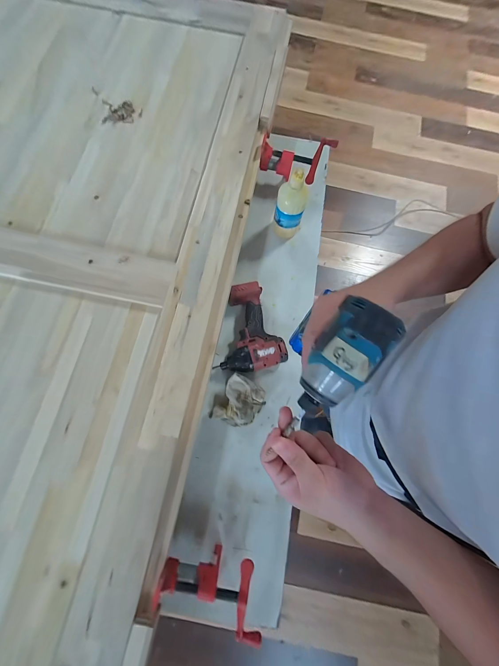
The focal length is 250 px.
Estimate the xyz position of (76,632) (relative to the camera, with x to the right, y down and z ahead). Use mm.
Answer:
(-257, 443, 375)

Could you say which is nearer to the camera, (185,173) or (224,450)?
(224,450)

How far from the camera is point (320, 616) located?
106.4 centimetres

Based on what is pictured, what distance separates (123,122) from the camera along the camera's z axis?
641 millimetres

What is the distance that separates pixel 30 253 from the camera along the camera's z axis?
523mm

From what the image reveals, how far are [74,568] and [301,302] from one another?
2.194ft

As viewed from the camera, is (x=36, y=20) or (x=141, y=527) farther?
(x=36, y=20)

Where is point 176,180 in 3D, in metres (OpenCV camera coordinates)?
(-0.171, -0.358, 0.593)

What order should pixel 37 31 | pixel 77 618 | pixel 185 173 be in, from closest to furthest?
pixel 77 618 → pixel 185 173 → pixel 37 31

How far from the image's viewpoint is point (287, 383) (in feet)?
1.93

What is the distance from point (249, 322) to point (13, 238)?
528 mm

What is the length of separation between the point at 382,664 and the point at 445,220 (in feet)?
7.42

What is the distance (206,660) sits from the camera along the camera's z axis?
3.450ft

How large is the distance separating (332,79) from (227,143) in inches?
74.45

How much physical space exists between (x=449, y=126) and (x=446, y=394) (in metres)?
2.33

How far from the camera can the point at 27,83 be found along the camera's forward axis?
0.67 m

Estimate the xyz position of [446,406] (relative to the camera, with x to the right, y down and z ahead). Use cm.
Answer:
(22.5, 8.4, 28.9)

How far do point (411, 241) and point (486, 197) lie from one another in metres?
0.57

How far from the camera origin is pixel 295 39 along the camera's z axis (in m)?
1.88

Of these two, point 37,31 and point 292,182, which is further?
point 37,31

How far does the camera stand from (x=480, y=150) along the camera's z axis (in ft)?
5.50

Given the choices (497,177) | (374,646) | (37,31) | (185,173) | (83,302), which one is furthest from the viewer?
(497,177)

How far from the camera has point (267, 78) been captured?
26.99 inches
